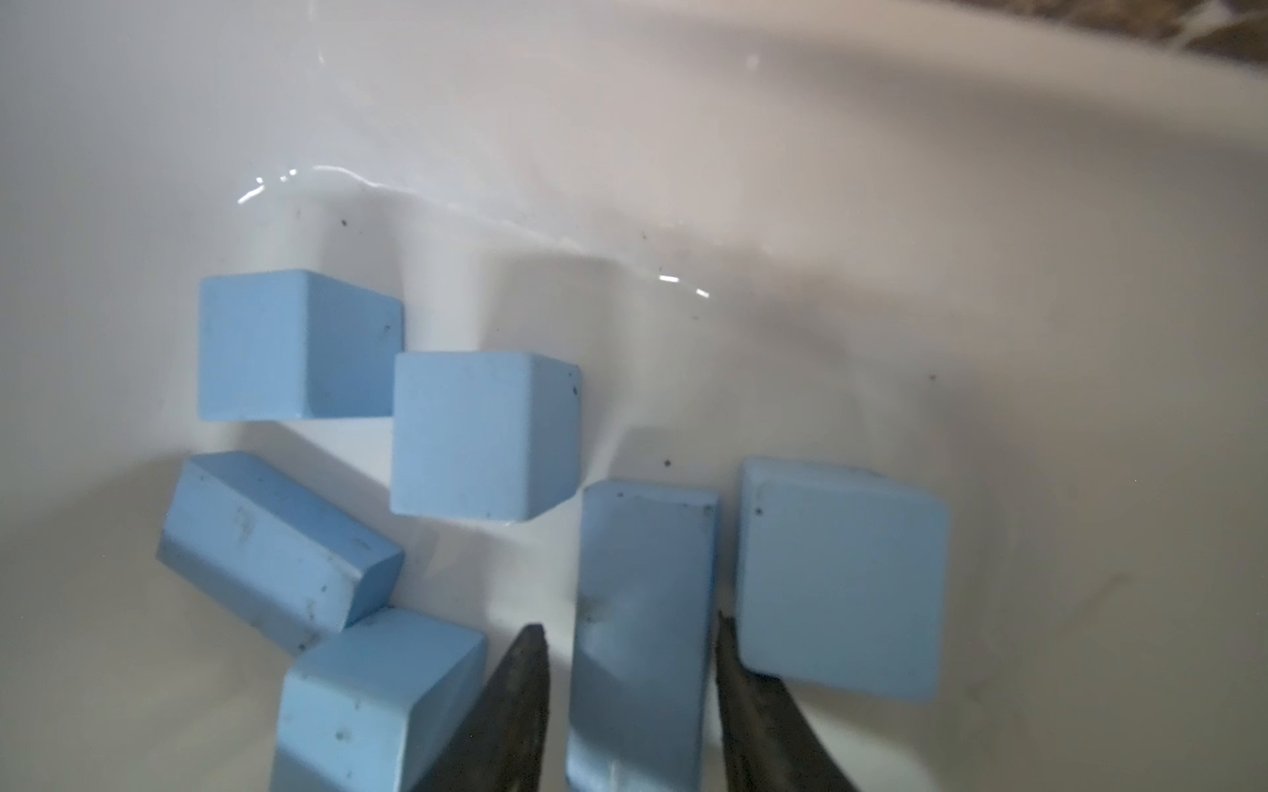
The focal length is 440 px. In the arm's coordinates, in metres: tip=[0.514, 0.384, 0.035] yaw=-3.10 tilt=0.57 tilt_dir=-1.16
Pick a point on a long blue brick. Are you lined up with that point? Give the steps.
Long blue brick: at (642, 584)
Spot straight below the gripper: (634, 646)
Gap right in the picture ≈ 0.002 m
Gap up in the picture ≈ 0.013 m
Picture right, in the arm's axes = (cos(yaw), sin(yaw)) = (cos(-3.10), sin(-3.10)) = (-0.999, -0.042)
Picture up, in the arm's axes = (-sin(yaw), cos(yaw)) = (0.042, -0.999)
Move = gap right * picture right + gap up * picture up = 0.002 * (-0.999, -0.042) + 0.013 * (0.042, -0.999) = (-0.001, -0.013) m
Goal = tip + move = (0.514, 0.384) + (-0.001, -0.013) = (0.513, 0.371) m
Length of the move = sqrt((-0.001)^2 + (-0.013)^2) = 0.013 m
Lined up (within 0.02 m)? 0.013 < 0.02, so yes
